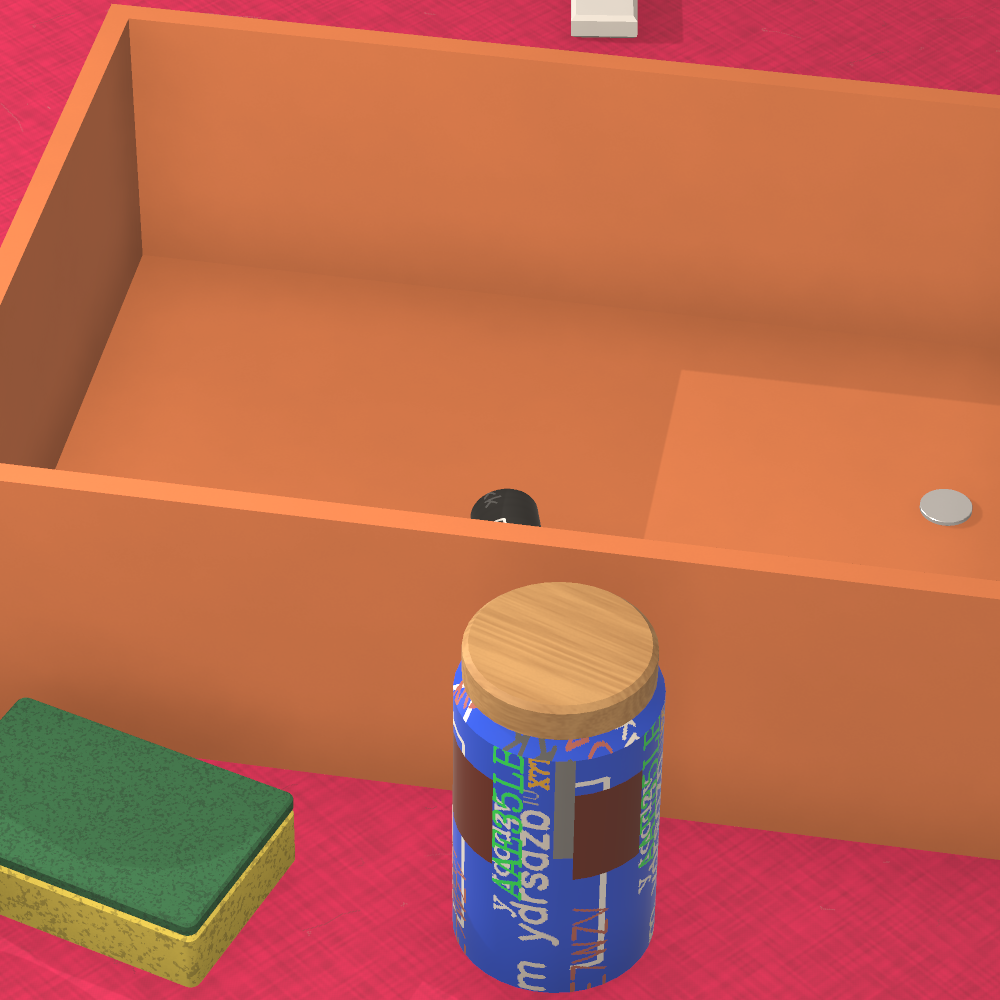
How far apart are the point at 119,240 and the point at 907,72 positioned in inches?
15.12

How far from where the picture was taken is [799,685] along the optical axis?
135.8 cm

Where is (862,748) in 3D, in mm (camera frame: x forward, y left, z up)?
(1371, -125, -86)

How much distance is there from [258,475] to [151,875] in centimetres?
25.1

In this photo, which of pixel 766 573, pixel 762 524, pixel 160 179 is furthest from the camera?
pixel 160 179

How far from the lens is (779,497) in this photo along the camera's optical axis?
5.056 ft

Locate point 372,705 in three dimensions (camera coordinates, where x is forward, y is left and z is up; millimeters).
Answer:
(1398, 45, -72)

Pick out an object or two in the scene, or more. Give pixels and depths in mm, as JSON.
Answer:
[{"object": "jar", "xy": [556, 787], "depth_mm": 1273}, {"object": "sponge", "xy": [132, 842], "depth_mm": 1351}]

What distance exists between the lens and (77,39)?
179.0 cm

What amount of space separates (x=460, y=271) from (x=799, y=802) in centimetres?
33.8

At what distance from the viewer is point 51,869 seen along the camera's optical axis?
1.340 m

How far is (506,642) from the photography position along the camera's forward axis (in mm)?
1279

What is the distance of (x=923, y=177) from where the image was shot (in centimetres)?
156.8

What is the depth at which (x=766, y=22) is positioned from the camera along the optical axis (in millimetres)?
1806

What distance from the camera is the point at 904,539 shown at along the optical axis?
1.522 metres

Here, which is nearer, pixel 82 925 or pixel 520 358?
pixel 82 925

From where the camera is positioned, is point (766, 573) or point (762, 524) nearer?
point (766, 573)

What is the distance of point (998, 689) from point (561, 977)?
17.7 cm
